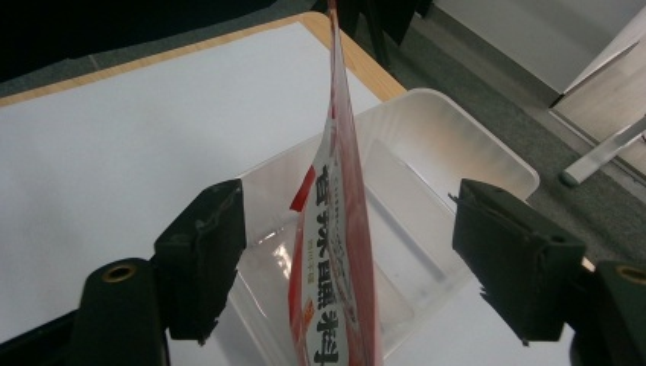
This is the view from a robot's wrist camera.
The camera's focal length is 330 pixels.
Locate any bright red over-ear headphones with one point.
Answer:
bright red over-ear headphones not found
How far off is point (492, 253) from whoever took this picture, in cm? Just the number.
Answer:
8.2
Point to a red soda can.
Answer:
can't see any red soda can
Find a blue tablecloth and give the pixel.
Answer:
not in the image
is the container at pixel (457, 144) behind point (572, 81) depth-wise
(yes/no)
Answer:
no
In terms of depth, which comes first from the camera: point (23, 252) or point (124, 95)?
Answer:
point (23, 252)
